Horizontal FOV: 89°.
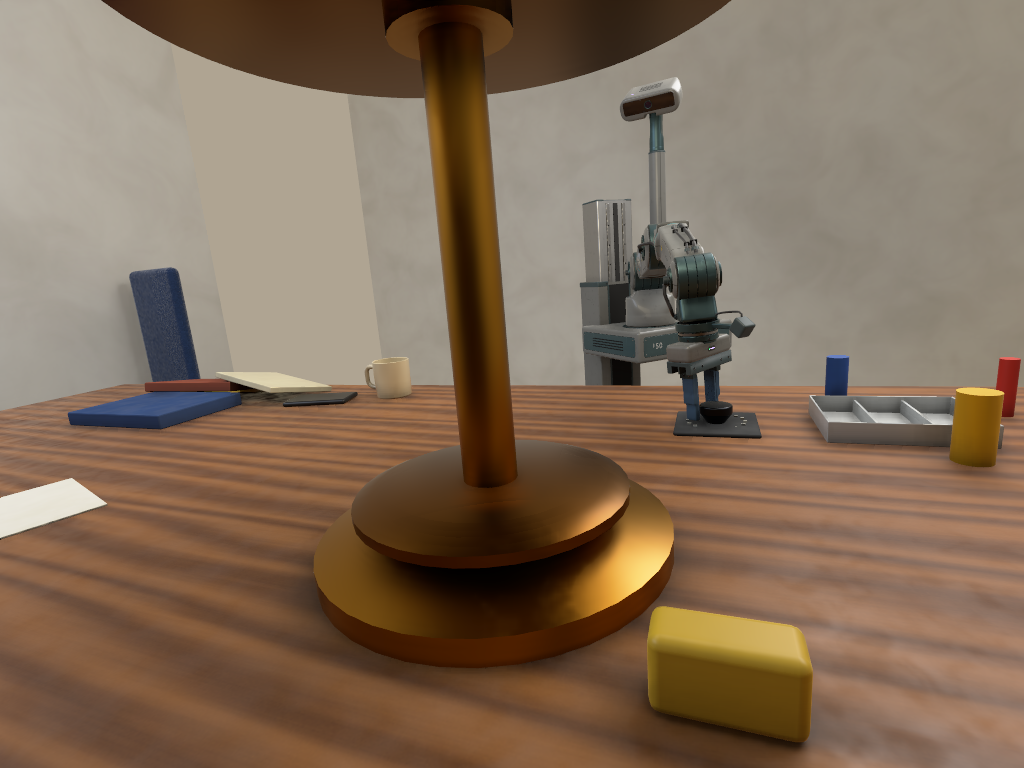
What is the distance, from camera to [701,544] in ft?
1.680

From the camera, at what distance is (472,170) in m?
0.448

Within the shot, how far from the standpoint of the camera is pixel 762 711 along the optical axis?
295mm

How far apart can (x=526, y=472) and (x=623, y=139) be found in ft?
12.016

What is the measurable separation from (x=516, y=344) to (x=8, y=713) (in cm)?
394.6

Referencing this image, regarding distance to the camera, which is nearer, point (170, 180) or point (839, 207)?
point (170, 180)

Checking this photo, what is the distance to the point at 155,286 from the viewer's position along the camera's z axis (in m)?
2.497

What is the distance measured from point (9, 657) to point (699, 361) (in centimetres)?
86.1

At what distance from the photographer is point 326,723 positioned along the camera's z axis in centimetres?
33.6

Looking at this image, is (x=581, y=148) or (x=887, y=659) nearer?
(x=887, y=659)

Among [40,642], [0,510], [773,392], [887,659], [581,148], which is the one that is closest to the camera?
[887,659]

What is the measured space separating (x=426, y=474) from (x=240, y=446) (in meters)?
0.588

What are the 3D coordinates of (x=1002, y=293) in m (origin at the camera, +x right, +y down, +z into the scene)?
(2.928, -0.540, 3.092)

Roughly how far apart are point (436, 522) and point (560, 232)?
3.732 m

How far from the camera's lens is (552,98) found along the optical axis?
373.5 cm

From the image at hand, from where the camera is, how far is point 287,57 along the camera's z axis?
554 millimetres

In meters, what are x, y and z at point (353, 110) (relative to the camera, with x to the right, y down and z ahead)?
(-1.316, -2.271, 4.300)

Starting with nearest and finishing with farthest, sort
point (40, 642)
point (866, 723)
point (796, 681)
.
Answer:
1. point (796, 681)
2. point (866, 723)
3. point (40, 642)

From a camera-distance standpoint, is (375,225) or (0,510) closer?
(0,510)

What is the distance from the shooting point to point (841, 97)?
10.347ft

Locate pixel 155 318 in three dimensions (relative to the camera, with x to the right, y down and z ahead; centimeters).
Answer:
(-175.2, -32.2, 254.6)

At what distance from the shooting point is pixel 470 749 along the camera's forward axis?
1.015ft

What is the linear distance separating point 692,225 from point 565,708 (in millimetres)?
3723
